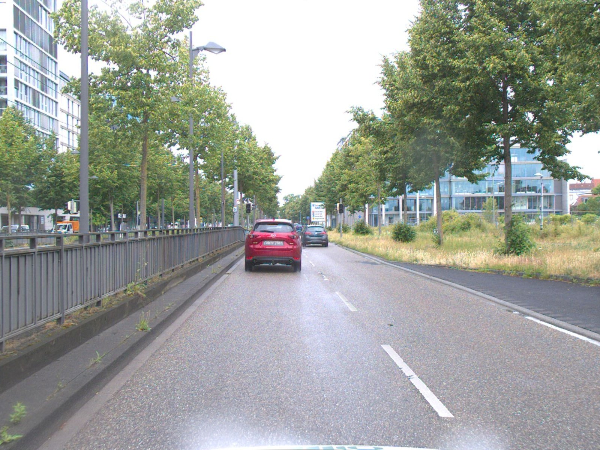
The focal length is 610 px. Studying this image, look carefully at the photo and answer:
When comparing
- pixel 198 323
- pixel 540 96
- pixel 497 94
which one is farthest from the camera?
pixel 497 94

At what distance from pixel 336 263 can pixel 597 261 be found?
1133 cm

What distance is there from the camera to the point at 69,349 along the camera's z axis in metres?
6.34

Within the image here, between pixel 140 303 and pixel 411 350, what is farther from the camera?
pixel 140 303

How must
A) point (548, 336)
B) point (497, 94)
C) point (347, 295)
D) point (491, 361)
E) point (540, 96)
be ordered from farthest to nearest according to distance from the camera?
point (497, 94), point (540, 96), point (347, 295), point (548, 336), point (491, 361)

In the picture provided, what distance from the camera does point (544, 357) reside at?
706cm

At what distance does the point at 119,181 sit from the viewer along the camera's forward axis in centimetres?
5269

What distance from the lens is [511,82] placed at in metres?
24.8

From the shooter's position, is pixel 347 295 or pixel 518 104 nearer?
pixel 347 295

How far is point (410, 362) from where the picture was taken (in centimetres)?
680

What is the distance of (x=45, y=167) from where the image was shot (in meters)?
60.5

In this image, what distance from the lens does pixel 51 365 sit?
5.76m

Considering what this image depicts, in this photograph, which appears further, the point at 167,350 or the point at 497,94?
the point at 497,94

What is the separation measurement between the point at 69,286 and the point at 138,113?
5.50 meters

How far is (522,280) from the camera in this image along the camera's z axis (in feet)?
51.2

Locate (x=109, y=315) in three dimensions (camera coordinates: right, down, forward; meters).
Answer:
(-2.45, 1.11, 7.79)

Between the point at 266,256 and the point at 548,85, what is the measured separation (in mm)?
10824

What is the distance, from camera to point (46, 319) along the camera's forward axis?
608 centimetres

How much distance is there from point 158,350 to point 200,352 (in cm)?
53

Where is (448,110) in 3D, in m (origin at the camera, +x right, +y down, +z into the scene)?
(5.25, -3.87, 21.35)

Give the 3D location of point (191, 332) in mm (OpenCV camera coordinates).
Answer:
(-1545, 1465, 8644)

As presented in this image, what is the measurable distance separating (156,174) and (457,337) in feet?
180

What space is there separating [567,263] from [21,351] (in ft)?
45.5
